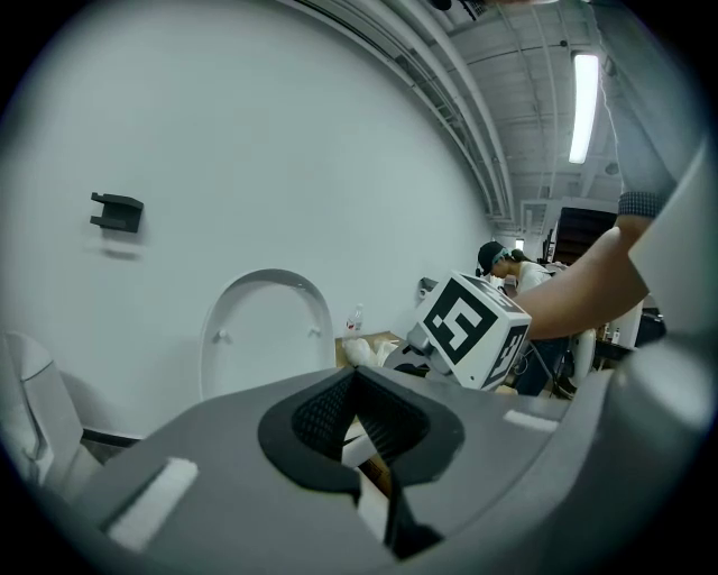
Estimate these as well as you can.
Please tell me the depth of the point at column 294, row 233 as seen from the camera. About 0.630 metres.
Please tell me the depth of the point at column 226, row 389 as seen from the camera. About 0.313 metres.
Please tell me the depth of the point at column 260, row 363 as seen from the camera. About 0.381 metres.
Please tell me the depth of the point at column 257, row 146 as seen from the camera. About 0.467 metres.
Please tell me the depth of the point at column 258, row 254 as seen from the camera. About 0.562 metres.
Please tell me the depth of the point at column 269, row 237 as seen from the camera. About 0.576 metres.
